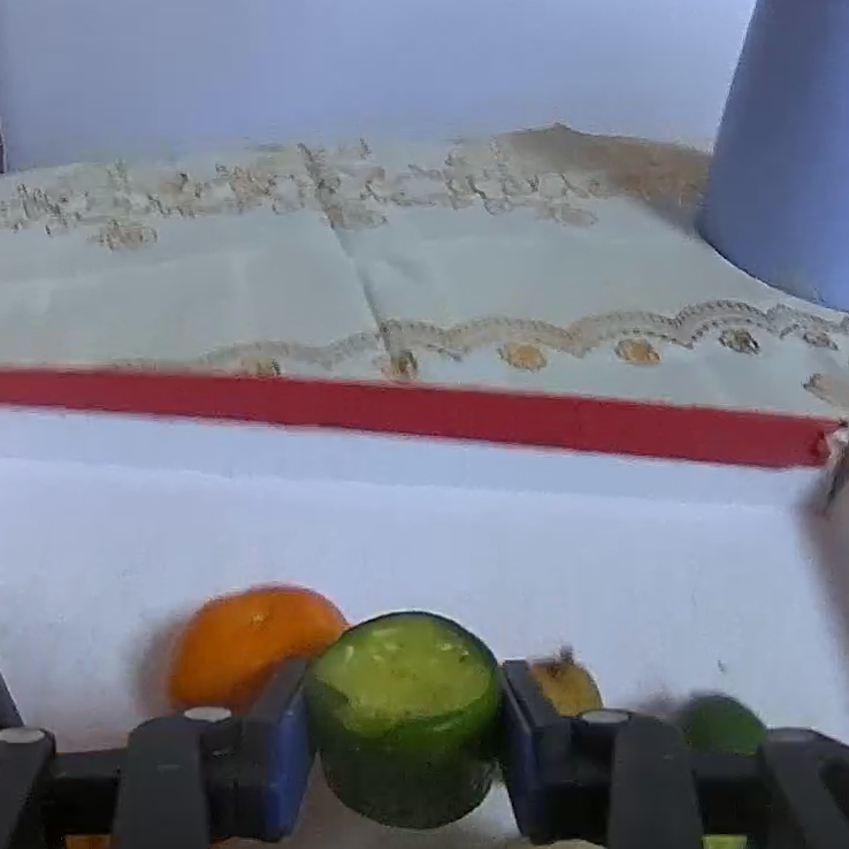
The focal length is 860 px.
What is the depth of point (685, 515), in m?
0.263
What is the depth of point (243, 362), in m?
0.322
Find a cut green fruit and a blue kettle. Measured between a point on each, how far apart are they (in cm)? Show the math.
Cut green fruit: pixel (405, 693), depth ~ 13.3 cm
Blue kettle: pixel (846, 173), depth ~ 37.3 cm
Difference across the image ~ 28.3 cm
Depth difference = 37.3 - 13.3 = 24.0 cm
Straight-line distance = sqrt(difference across the image**2 + depth difference**2) = sqrt(28.3**2 + 24.0**2) = 37.1 cm
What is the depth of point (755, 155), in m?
0.401
